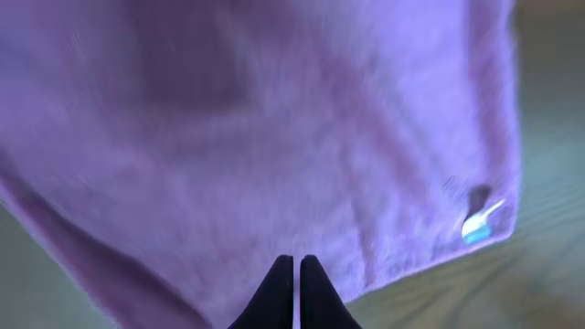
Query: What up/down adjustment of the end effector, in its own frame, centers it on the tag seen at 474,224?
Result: Down by 7 cm.
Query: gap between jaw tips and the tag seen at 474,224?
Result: About 19 cm.
